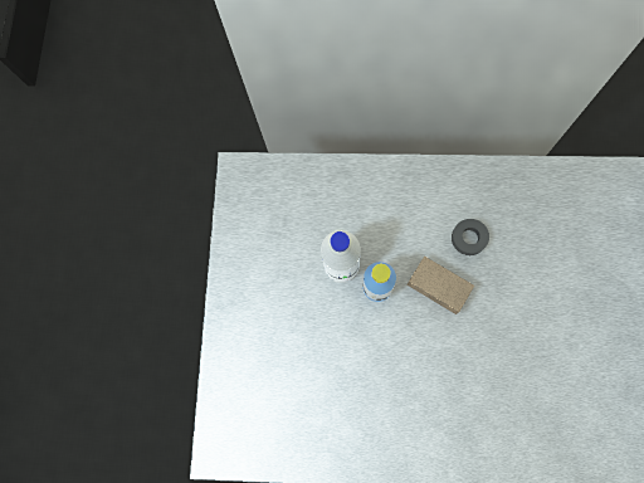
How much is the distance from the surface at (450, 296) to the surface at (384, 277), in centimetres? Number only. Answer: 15.7
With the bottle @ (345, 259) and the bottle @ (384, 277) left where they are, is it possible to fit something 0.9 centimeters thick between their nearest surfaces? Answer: yep
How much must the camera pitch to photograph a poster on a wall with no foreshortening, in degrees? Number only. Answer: 75
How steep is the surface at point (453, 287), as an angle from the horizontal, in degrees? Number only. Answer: 0
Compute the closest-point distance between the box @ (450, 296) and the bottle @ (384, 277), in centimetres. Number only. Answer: 2.6
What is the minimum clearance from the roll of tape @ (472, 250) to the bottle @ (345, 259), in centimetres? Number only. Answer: 17.8
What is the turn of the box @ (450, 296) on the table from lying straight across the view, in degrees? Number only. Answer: 33
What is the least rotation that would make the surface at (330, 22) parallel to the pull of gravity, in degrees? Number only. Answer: 0
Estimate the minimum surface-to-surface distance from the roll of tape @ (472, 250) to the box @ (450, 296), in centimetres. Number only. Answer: 4.9
